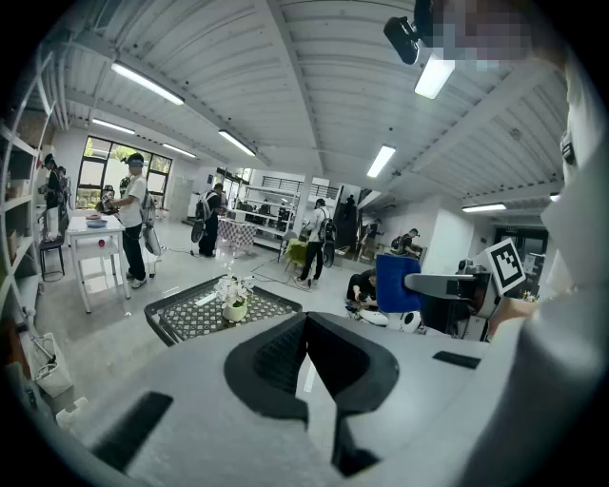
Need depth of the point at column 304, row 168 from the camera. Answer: 14.3 ft
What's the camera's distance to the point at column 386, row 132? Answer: 5.8 ft
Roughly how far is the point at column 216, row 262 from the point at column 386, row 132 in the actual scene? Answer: 12.3 ft
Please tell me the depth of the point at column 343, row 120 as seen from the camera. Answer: 6.0 ft
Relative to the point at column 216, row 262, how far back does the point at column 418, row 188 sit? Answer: 2.4 ft
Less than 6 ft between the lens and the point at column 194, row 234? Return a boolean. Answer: False
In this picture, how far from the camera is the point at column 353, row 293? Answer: 7.4 ft
